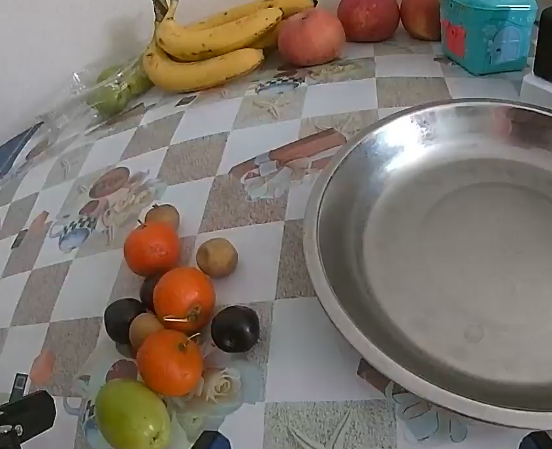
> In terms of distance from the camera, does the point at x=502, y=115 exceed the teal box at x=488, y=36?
No
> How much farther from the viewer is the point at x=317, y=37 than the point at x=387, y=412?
9.0 in
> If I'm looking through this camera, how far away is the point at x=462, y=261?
8.3 in
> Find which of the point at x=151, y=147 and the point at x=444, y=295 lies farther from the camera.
The point at x=151, y=147
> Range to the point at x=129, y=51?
22.9 in
